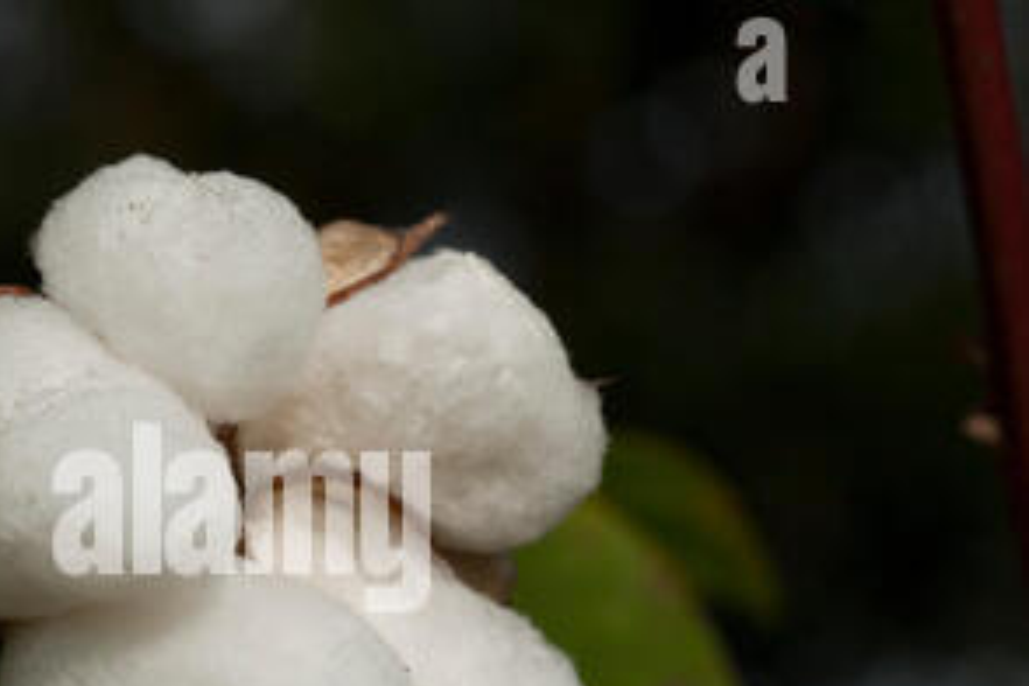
Question: Tell me how far into the scene the brown dried sepal @ (369, 253) sits, measured from the camera. Measure in meters. A rough figure will do. Answer in a sentence.
Answer: It's about 0.29 m away.

Question: Tell me the distance from the viewpoint to pixel (292, 386). Measure in meters. A rough figure will do. Answer in a sentence.
Answer: That's 0.28 m.

Question: What's the depth to pixel (498, 516) (meters)? A rough figure will do. Tell me briefly.
Answer: 0.29 m.

Question: So how far is pixel (64, 568) from pixel (204, 271) (meters)? A rough figure will do. Tell me briefly.
Answer: About 0.03 m apart.

Question: distance from camera to pixel (204, 271) (meters)? A rough figure will do. Tell me briefly.
Answer: Around 0.27 m.

Question: I'd like the distance from the camera to pixel (64, 568). Measure in meters. A rough figure will do. Answer in a sentence.
Answer: Its depth is about 0.26 m.

Question: Find the real distance, not the image one, between pixel (498, 516) and pixel (292, 386). Measure in meters. A rough figure will do. Answer in a sentence.
Answer: They're about 0.02 m apart.

